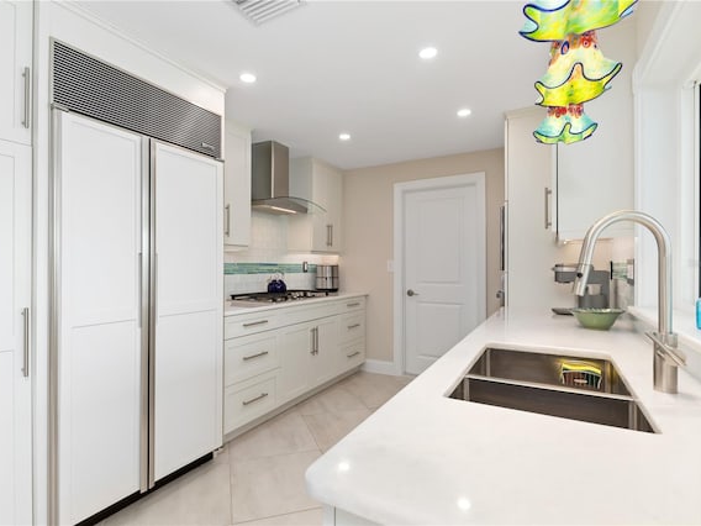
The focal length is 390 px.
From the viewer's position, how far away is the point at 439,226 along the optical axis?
4162mm

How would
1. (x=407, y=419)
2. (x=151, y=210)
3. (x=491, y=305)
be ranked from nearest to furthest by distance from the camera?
(x=407, y=419)
(x=151, y=210)
(x=491, y=305)

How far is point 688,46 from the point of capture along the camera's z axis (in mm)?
1466

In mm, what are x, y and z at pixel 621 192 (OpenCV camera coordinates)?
(1404, -369, 2081)

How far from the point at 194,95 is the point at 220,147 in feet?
1.04

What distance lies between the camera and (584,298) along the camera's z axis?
7.68ft

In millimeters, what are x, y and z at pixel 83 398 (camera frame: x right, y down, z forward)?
(-1156, 584, 1647)

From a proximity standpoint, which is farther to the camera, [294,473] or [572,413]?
[294,473]

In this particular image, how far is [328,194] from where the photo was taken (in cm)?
427

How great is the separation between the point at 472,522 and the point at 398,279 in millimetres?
3800

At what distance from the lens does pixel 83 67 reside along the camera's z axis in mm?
1660

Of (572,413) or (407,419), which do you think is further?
(572,413)

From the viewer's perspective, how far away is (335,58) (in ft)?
6.97

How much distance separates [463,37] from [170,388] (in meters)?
2.33

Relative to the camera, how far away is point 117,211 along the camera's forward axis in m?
1.79

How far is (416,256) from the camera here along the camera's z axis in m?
4.28

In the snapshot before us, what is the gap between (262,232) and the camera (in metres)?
3.76

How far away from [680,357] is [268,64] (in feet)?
7.23

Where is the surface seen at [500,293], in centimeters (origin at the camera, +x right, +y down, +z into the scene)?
(127, 26, 337)

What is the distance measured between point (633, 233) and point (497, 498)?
6.45ft

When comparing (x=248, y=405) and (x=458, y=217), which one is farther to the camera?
(x=458, y=217)

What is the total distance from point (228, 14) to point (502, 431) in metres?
1.94

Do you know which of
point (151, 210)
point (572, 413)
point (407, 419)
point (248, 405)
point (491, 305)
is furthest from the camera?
point (491, 305)
